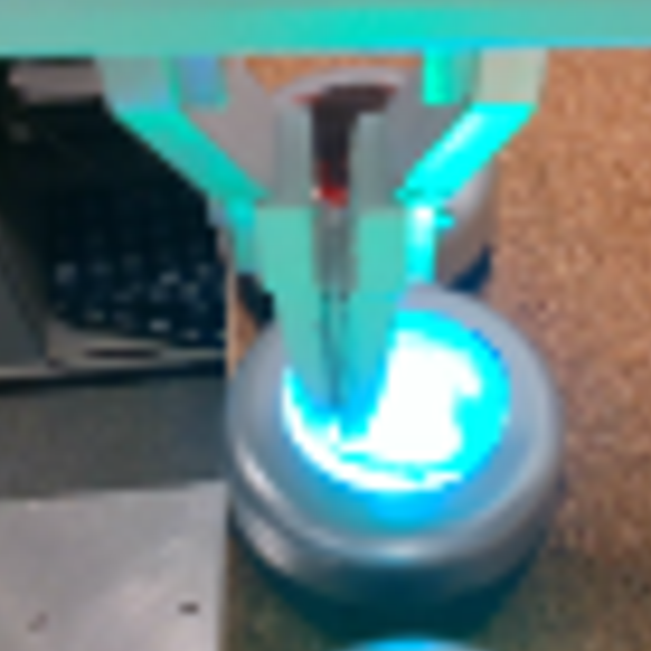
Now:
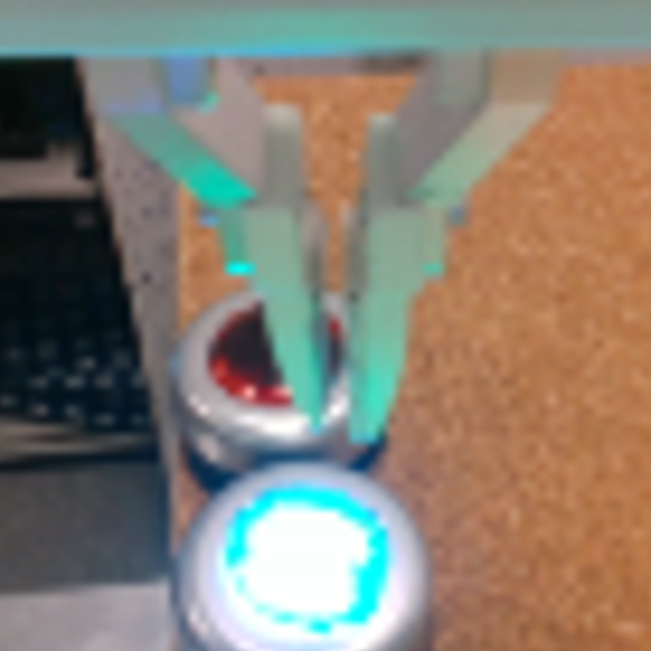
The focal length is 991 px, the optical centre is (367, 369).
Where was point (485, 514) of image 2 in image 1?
[622, 357]
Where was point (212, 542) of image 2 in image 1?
[270, 371]
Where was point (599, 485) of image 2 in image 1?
out of view
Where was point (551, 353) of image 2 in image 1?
out of view
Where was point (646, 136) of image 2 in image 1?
out of view
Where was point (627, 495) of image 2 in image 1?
out of view
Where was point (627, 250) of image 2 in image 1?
out of view
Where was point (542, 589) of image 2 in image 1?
out of view
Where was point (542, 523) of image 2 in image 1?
out of view
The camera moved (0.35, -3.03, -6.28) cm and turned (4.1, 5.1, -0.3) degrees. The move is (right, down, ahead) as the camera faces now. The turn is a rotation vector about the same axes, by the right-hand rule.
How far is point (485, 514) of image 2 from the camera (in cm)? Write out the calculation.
Same point in image 1: (622, 357)
Lens distortion: small
Corrected for the turn = (622, 357) rotated by (-4.1, -5.1, 0.3) degrees = (530, 429)
Disparity in y = 429 − 514 = -85 px
Pixels from centre = 429 − 369 = 60 px
Depth = (focal length × move down − pixels from centre × move ahead) ÷ disparity = (991 × (-3.03) − 60 × (-6.28)) ÷ (-85) = (-3002.73 − (-376.8)) ÷ (-85) = -2625.93 ÷ (-85) = 30.9 cm
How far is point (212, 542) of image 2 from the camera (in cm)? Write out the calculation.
Same point in image 1: (270, 371)
Lens distortion: small
Corrected for the turn = (270, 371) rotated by (-4.1, -5.1, 0.3) degrees = (179, 442)
Disparity in y = 442 − 542 = -100 px
Pixels from centre = 442 − 369 = 73 px
Depth = (focal length × move down − pixels from centre × move ahead) ÷ disparity = (991 × (-3.03) − 73 × (-6.28)) ÷ (-100) = (-3002.73 − (-458.44)) ÷ (-100) = -2544.29 ÷ (-100) = 25.4 cm
